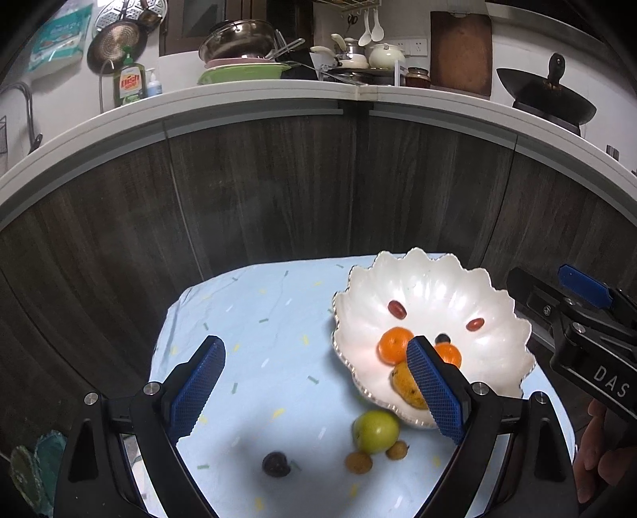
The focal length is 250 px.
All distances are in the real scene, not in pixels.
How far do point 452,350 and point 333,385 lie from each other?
154 mm

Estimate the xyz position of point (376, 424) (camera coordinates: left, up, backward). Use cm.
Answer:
(-5.9, -14.9, -19.8)

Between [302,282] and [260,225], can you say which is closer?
[302,282]

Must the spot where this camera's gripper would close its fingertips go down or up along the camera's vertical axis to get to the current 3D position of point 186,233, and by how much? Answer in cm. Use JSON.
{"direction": "up", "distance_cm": 10.3}

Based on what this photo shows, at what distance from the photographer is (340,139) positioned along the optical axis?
537 mm

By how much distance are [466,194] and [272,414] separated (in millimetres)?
508

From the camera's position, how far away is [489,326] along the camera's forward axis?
30.2cm

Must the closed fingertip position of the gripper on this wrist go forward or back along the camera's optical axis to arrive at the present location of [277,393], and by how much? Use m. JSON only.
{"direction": "forward", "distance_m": 0.135}

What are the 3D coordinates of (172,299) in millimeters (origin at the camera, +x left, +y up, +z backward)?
(295, -59, -442)

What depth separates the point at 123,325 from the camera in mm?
376

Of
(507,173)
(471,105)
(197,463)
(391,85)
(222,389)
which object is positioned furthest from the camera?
(391,85)

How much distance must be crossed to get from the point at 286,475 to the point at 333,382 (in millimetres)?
131

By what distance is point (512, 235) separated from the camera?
36.2cm

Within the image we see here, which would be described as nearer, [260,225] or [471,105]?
[471,105]

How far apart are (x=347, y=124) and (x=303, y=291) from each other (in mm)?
425

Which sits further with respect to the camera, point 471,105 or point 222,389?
point 471,105

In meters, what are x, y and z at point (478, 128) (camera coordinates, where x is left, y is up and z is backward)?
(-0.305, 0.265, -0.324)

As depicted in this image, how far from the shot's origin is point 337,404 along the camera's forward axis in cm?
25.6

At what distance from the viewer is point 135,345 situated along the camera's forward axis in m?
0.413

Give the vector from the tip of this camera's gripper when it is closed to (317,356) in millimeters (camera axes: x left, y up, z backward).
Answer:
(-3, -79, -181)

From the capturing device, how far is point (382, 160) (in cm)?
53.8

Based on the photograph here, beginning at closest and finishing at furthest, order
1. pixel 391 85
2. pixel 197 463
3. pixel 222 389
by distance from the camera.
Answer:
pixel 197 463 < pixel 222 389 < pixel 391 85

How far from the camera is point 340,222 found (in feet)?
2.260

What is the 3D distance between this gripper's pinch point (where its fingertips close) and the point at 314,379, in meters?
0.183

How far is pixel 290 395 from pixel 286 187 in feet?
1.351

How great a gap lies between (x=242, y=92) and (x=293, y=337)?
0.405 meters

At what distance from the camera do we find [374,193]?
0.602 meters
